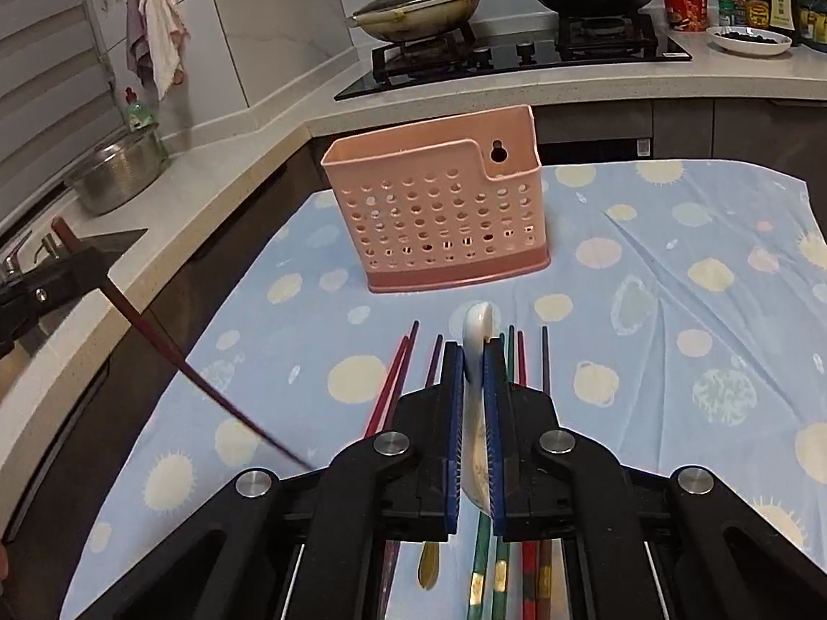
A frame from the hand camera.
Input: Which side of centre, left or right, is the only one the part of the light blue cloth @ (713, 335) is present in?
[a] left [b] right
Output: [b]
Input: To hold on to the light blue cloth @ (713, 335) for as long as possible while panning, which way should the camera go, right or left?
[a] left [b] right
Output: [b]
